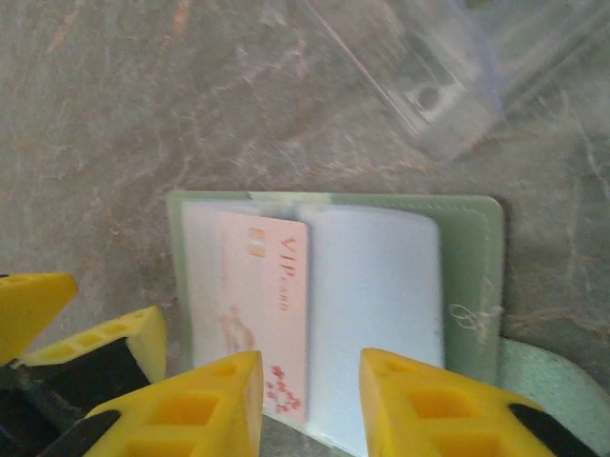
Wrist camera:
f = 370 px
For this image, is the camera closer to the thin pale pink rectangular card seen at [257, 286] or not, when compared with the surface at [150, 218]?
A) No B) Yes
B
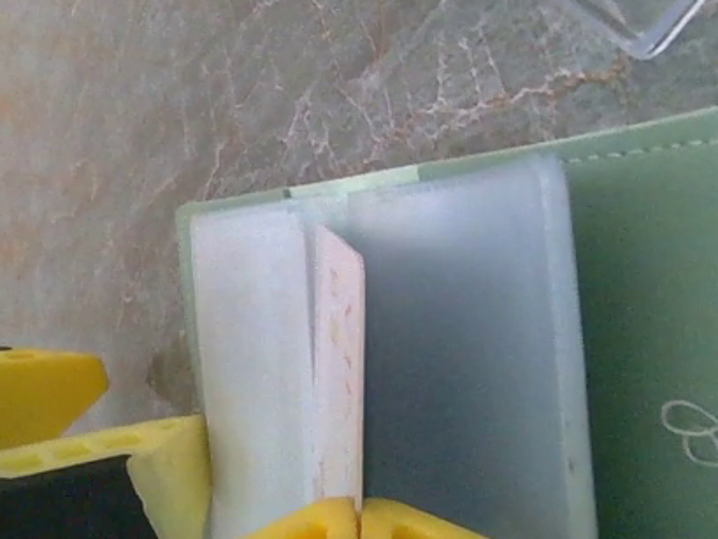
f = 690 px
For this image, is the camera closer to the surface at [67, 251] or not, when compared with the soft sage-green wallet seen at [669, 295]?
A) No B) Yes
A
